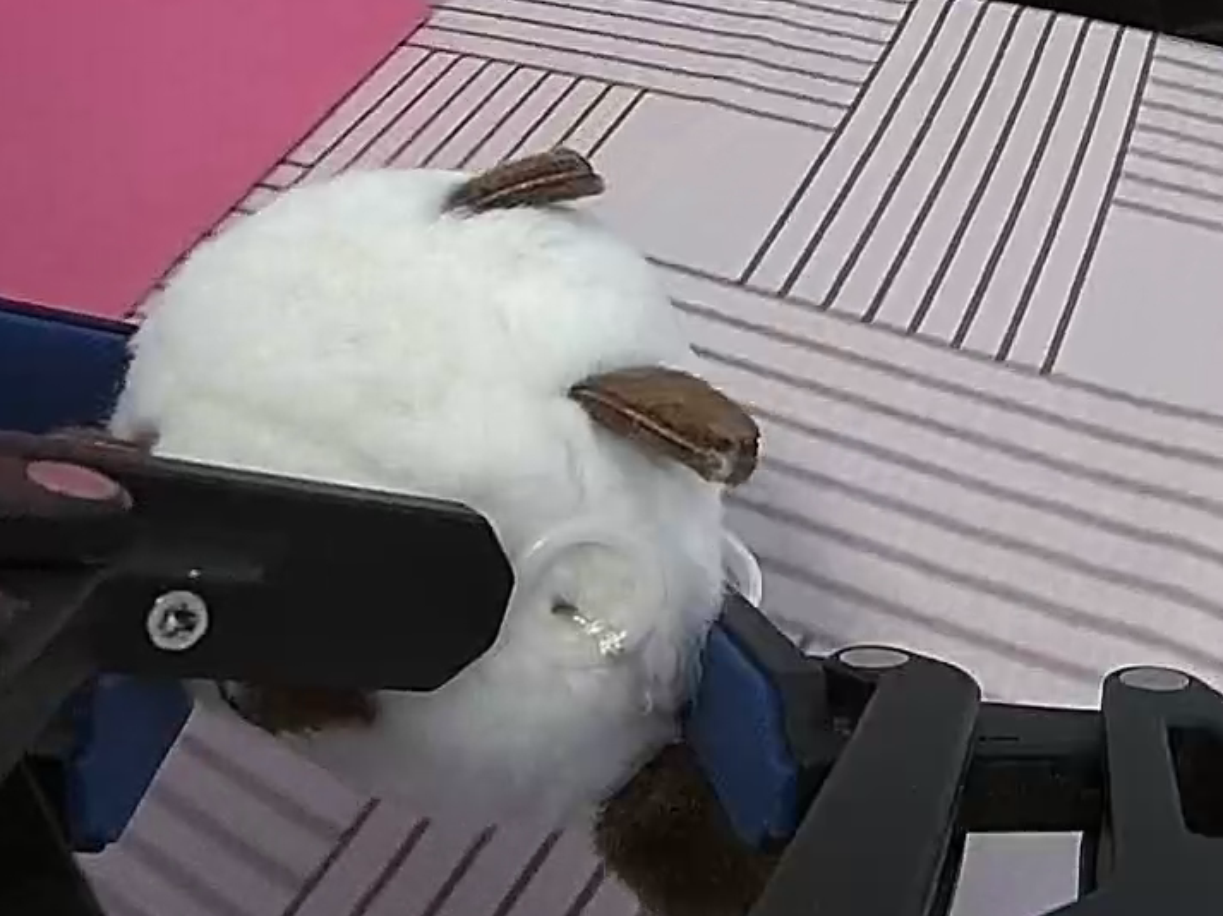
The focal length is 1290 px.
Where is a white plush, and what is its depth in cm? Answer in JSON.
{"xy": [376, 337], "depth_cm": 12.9}
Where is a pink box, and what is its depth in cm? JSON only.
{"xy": [72, 88], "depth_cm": 28.5}
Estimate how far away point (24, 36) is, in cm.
26.9
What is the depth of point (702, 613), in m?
0.13
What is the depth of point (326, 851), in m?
0.20
